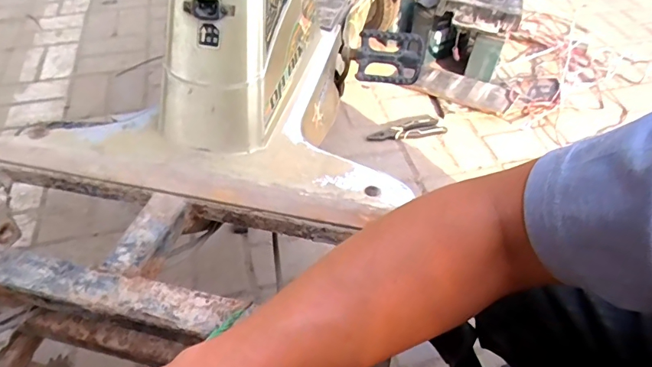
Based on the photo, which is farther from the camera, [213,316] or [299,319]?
[213,316]

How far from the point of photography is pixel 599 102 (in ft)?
3.775

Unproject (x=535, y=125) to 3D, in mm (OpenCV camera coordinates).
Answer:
(513, -143, 1099)

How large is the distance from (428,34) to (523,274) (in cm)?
102.0

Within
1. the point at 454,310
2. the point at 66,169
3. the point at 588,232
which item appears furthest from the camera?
the point at 66,169

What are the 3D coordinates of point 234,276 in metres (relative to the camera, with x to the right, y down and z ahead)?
(-0.168, 0.171, 0.824)

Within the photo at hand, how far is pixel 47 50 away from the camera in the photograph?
1305 millimetres

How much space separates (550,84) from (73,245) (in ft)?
3.881

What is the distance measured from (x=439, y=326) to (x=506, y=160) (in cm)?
83.5

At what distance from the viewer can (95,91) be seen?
1.181 m

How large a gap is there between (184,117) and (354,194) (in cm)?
22.6

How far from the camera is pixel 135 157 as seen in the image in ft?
1.740

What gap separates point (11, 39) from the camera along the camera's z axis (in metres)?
1.336

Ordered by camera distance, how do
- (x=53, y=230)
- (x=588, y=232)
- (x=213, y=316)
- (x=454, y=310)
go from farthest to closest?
(x=53, y=230) > (x=213, y=316) > (x=454, y=310) > (x=588, y=232)

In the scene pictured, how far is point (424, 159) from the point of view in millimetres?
1017

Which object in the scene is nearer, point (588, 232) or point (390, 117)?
point (588, 232)

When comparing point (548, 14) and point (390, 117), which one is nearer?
point (390, 117)

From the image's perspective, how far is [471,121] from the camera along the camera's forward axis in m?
1.089

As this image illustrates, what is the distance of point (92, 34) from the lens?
135.9cm

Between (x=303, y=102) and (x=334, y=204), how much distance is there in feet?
0.670

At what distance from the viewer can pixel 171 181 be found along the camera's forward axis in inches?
20.01

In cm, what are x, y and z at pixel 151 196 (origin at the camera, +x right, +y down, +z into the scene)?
(-19.1, 1.4, 49.3)

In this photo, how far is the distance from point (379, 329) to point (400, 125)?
86.4 cm
